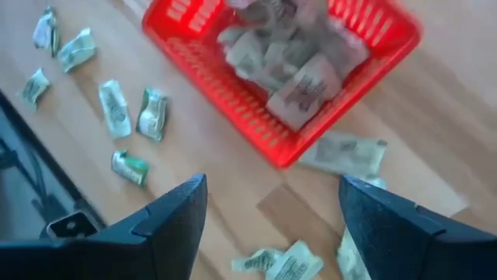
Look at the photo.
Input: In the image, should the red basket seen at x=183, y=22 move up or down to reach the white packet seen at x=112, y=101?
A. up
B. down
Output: B.
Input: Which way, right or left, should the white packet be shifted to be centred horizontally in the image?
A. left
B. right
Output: B.
